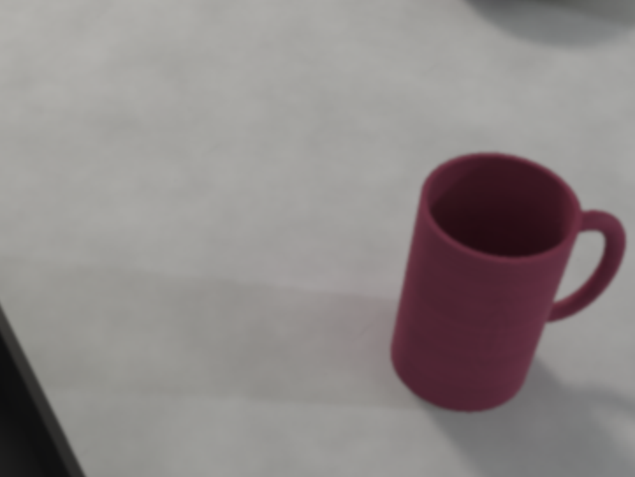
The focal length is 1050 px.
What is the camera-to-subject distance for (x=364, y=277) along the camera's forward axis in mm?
592

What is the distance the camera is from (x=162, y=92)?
69.7 centimetres

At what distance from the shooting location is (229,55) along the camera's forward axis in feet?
2.394

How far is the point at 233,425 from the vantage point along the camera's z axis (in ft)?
1.691

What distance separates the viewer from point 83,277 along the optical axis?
22.74 inches

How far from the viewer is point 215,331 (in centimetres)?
55.7

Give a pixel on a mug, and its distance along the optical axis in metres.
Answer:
[482, 300], 0.472 metres
